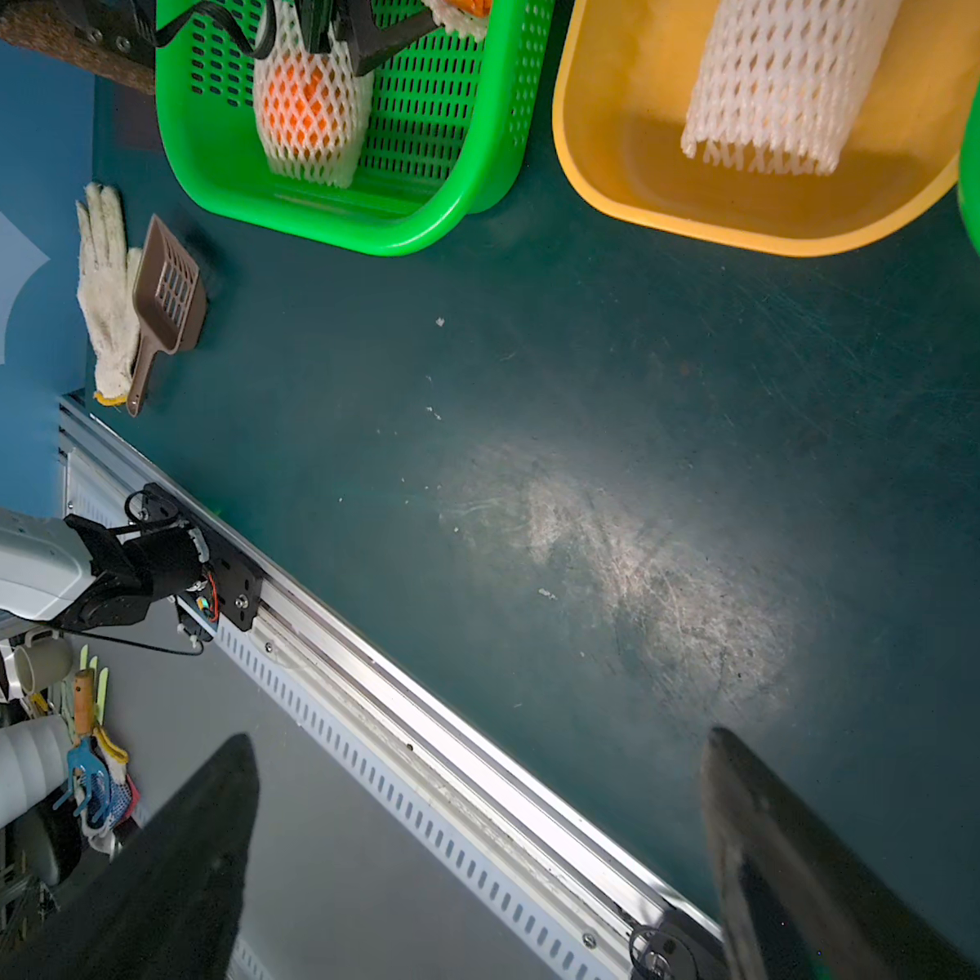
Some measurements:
In the gripper's forward direction, the gap from the tips to the perforated green plastic basket located at column 456, row 90 measures 35.2 centimeters.
Compared with the fingertips, the perforated green plastic basket located at column 456, row 90 sits off to the side by 0.9 centimeters left.
In the wrist camera image, pointing straight at the perforated green plastic basket located at column 456, row 90 requires the gripper to move up.
